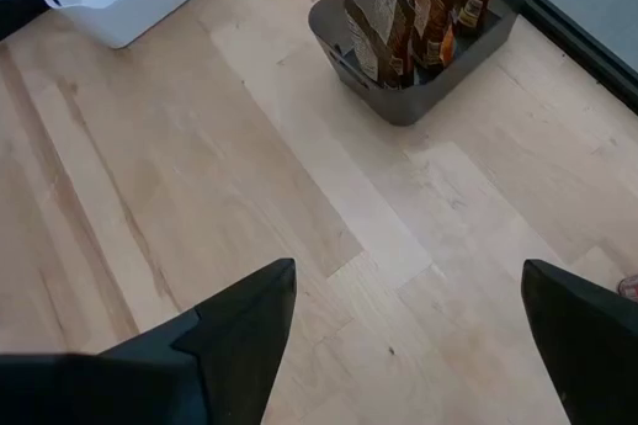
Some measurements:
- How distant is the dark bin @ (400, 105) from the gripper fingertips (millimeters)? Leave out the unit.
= 292
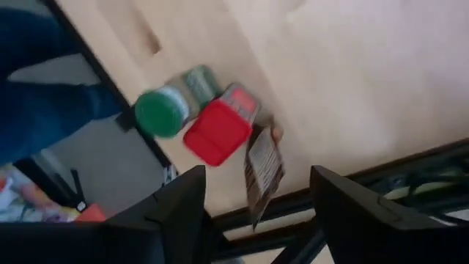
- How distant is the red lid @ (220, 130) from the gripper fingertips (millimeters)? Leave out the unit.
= 118
